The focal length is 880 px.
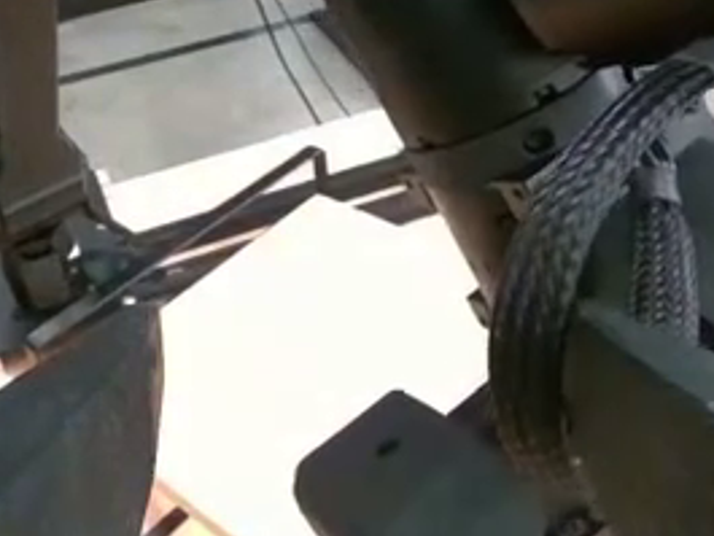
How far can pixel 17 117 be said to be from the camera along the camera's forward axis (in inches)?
19.76

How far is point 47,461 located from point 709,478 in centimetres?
5.5

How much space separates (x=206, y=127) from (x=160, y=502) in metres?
2.100

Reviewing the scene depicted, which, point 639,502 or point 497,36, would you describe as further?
point 497,36

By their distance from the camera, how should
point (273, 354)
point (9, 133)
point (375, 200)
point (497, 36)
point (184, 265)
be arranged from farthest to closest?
point (375, 200) → point (184, 265) → point (9, 133) → point (273, 354) → point (497, 36)

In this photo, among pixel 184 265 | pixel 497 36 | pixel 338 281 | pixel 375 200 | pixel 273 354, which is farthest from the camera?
pixel 375 200

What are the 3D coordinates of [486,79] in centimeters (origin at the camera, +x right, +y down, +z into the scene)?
(2.6, -3.8, 17.5)

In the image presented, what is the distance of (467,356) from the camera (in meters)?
0.411

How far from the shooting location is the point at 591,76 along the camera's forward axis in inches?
6.81

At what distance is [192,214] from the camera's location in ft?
2.368

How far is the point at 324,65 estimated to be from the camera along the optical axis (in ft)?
9.161

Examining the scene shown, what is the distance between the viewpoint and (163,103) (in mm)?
2661

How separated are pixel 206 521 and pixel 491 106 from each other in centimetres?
24.0

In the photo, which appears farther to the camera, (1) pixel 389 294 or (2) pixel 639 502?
(1) pixel 389 294

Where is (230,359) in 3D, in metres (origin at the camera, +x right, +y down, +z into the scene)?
(-0.061, 0.043, 0.418)

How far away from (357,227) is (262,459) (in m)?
0.161

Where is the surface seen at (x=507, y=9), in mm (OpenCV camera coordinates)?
(30, -51, 171)

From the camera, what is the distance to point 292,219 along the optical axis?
1.646ft

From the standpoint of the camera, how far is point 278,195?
2.483 feet

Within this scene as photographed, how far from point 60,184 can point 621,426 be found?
0.538 metres

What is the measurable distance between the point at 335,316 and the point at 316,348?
0.024 metres

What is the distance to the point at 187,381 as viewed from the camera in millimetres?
408

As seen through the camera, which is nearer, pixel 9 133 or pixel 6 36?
pixel 6 36
